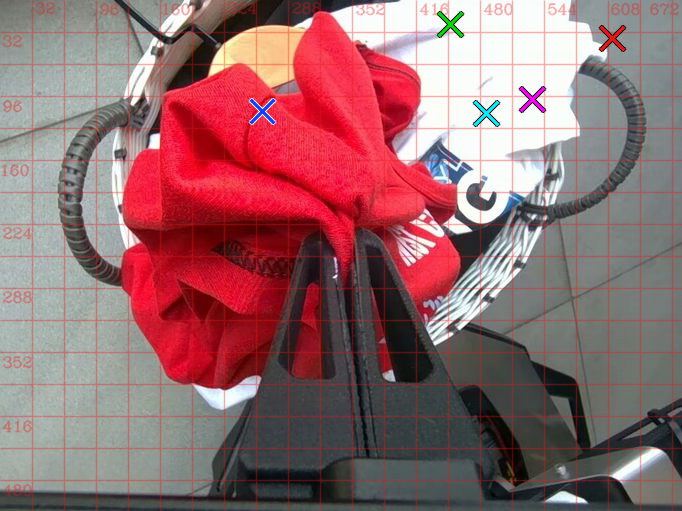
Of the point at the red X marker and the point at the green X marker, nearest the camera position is the point at the green X marker.
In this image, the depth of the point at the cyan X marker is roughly 404 millimetres.
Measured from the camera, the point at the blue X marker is 140 millimetres away.
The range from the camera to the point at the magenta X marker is 383 millimetres.
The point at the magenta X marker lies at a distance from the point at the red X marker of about 580 millimetres.
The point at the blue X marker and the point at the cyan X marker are 312 millimetres apart.
